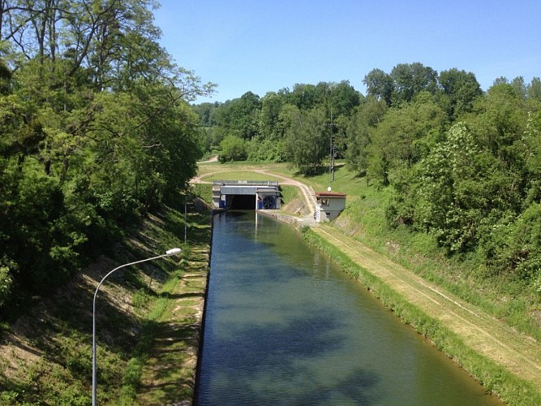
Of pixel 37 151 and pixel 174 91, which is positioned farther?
pixel 174 91

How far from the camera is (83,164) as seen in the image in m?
24.0

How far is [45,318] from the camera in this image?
1781 centimetres

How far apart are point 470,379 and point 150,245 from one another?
24.5m

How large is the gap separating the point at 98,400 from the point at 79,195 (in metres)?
11.9

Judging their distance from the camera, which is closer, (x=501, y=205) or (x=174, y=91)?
(x=501, y=205)

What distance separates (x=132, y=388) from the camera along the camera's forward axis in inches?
659

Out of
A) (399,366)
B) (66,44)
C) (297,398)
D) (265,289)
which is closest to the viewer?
(297,398)

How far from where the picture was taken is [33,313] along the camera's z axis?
57.6ft

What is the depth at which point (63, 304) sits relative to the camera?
64.2 feet

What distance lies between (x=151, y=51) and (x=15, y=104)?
11662mm

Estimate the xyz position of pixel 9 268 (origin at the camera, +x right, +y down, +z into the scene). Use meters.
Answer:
(-8.88, 2.22, 15.72)

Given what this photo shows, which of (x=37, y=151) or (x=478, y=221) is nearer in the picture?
(x=37, y=151)

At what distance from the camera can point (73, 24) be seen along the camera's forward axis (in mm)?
24906

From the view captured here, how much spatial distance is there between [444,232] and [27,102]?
85.0ft

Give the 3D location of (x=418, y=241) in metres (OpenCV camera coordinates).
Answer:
(11.54, 3.00, 35.94)

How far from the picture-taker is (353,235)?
4719cm

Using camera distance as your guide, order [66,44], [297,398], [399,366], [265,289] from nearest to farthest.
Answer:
[297,398] → [399,366] → [66,44] → [265,289]

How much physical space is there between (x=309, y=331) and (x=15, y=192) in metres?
15.6

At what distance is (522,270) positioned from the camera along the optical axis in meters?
24.6

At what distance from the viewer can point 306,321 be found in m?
26.3

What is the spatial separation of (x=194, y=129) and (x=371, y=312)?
34.0 meters

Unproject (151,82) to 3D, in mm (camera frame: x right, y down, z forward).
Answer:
(-7756, -7835, 30062)
